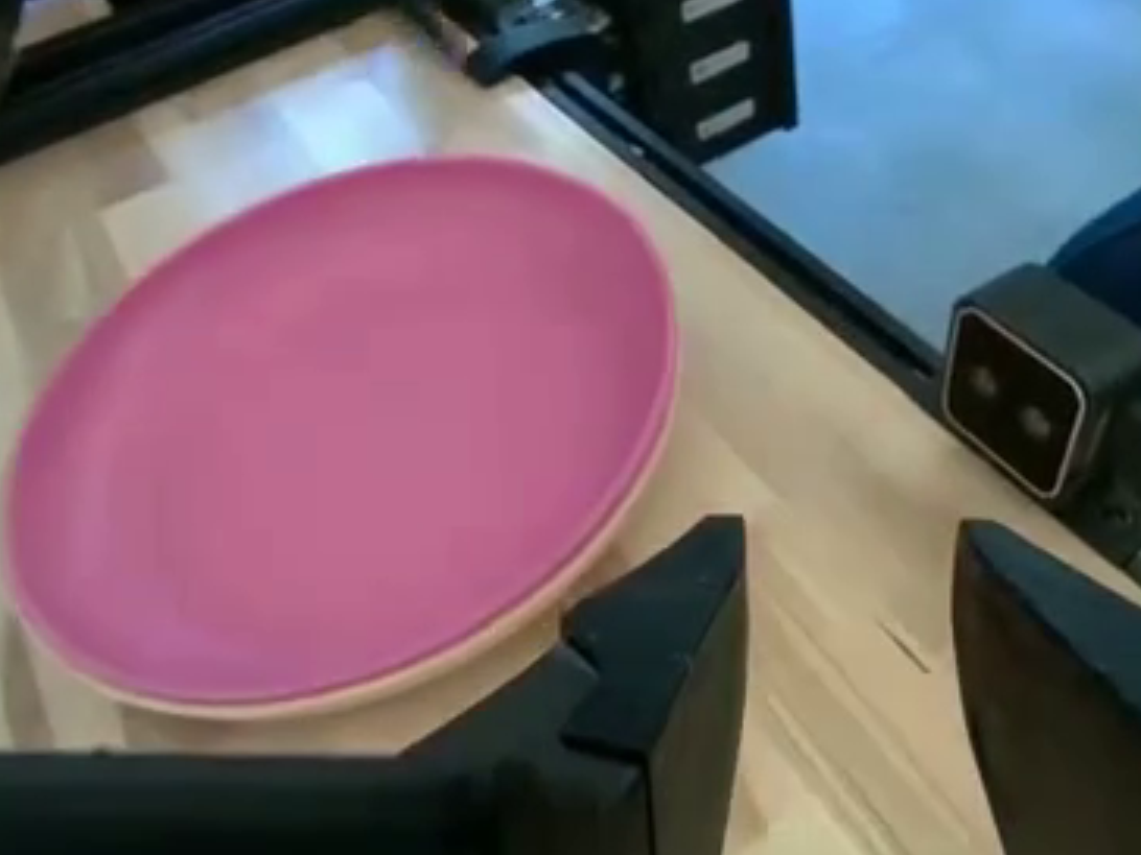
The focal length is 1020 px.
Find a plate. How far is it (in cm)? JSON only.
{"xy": [343, 418], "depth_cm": 33.2}
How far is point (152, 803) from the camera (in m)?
0.035
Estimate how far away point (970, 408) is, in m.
0.275
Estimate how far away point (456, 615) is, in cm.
26.8
